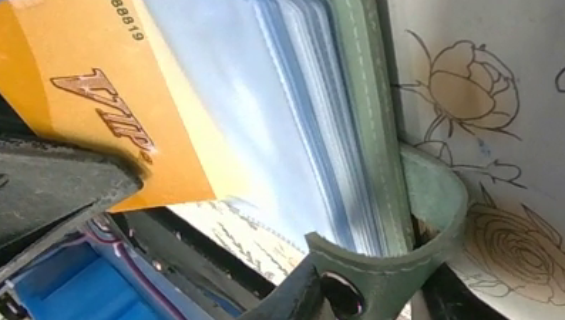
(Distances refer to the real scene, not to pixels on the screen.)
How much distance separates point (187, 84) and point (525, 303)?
0.094 meters

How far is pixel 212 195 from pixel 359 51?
0.310 ft

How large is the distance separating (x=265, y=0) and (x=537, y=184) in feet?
0.180

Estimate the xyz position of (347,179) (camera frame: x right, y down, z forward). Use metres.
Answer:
(0.014, 0.004, 0.129)

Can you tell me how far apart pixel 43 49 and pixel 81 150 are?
0.034 metres

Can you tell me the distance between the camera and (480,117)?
0.323ft

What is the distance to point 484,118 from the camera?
9.8 centimetres

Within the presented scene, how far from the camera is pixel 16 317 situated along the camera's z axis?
1399mm

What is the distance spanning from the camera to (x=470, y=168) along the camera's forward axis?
10.9 centimetres

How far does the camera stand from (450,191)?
0.115m

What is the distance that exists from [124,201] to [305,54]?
11.4 cm

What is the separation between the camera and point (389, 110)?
11.3cm

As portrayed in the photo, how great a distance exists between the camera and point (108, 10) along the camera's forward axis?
0.481ft

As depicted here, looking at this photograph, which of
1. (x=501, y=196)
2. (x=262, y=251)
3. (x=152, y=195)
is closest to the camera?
(x=501, y=196)

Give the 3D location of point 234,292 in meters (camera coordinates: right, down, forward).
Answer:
(-0.027, 0.077, 0.363)

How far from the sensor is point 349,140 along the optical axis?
12.0 centimetres

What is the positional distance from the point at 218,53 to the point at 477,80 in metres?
0.058

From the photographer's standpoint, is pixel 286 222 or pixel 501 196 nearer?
pixel 501 196

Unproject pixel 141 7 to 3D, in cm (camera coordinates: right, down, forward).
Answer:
(-3.0, -3.3, 14.3)

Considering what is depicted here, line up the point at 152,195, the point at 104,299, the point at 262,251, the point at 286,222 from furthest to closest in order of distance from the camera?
the point at 104,299 > the point at 262,251 > the point at 152,195 > the point at 286,222

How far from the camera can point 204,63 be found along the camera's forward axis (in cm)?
13.9

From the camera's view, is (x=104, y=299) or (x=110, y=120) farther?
(x=104, y=299)
